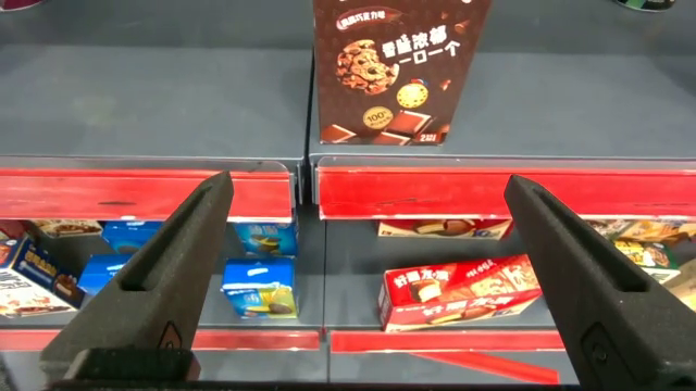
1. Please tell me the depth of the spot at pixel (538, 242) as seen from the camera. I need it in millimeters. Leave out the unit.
104
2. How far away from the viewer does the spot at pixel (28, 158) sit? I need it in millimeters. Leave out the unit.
253
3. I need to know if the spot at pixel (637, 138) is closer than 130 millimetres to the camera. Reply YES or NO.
NO
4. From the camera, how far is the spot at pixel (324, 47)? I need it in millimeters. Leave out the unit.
198
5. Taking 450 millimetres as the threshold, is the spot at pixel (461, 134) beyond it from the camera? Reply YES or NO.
NO
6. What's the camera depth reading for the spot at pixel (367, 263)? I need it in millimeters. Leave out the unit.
631
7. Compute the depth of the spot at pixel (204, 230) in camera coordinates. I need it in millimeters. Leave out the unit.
98
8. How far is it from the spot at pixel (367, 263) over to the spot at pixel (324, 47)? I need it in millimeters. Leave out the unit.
482
